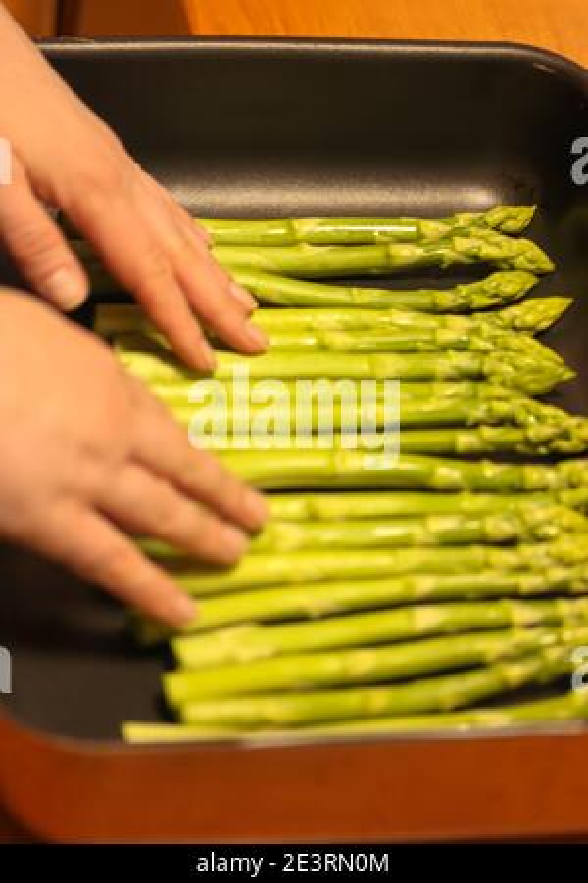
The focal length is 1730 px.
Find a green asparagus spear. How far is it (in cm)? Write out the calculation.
Location: (361, 318)
Edges: (95, 322), (569, 306)
Apparent size = √((569 - 95)² + (322 - 306)²) = 474 px
True size ≈ 19.5 cm
Distance = focal length × true size / apparent size = 1730 × 19.5 / 474 = 71.2 cm
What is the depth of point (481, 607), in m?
0.651
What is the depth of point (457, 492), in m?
0.679
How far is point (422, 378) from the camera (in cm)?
70.5
